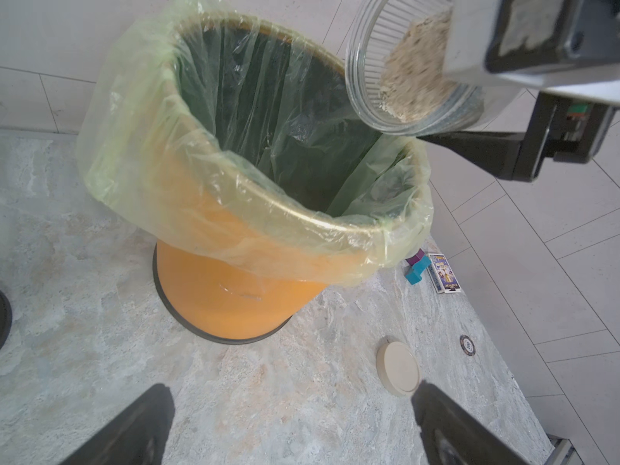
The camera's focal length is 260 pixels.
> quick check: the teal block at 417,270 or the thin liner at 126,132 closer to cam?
thin liner
